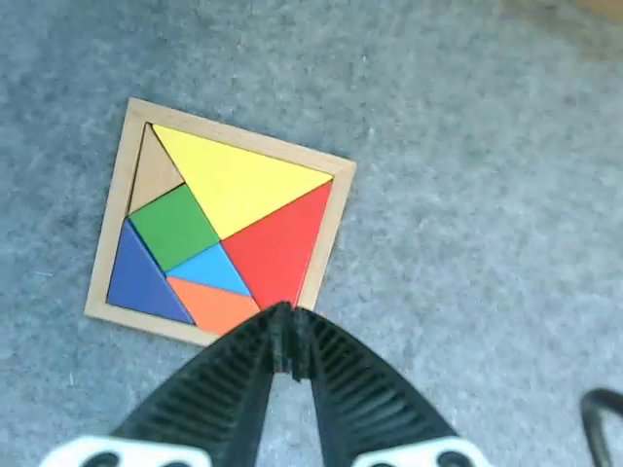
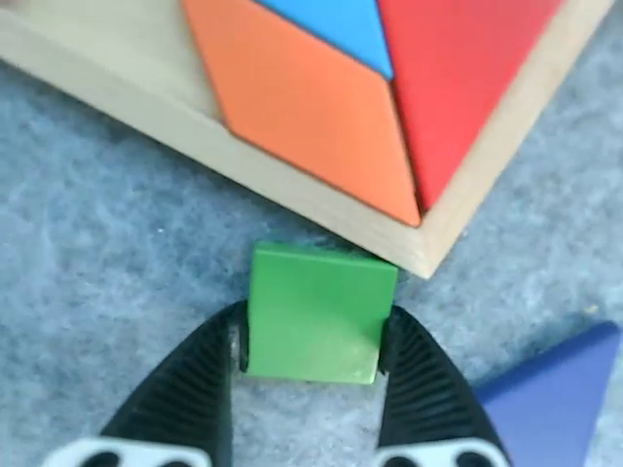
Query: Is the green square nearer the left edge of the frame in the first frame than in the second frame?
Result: yes
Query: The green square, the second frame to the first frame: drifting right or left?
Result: left
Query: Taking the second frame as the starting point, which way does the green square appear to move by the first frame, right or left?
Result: left
